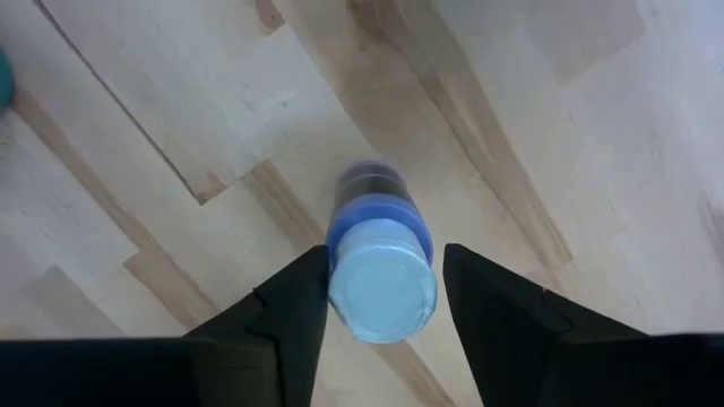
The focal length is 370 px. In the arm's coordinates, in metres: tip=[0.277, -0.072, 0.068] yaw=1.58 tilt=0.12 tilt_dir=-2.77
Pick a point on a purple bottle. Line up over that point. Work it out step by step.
Purple bottle: pixel (379, 266)
Spot straight below the gripper: (395, 263)
Error right in the picture ≈ -0.005 m
Error up in the picture ≈ 0.008 m
Picture right, in the arm's axes = (cos(yaw), sin(yaw)) = (cos(1.58), sin(1.58)) = (-0.009, 1.000)
Picture up, in the arm's axes = (-sin(yaw), cos(yaw)) = (-1.000, -0.009)
Move = error right × picture right + error up × picture up = -0.005 × (-0.009, 1.000) + 0.008 × (-1.000, -0.009) = (-0.008, -0.005) m
New position = tip + move = (0.277, -0.072) + (-0.008, -0.005) = (0.269, -0.077) m
Length of the move = √((-0.008)² + (-0.005)²) = 0.009 m
Lined up before the move (within 0.02 m)? 0.009 < 0.02, so yes
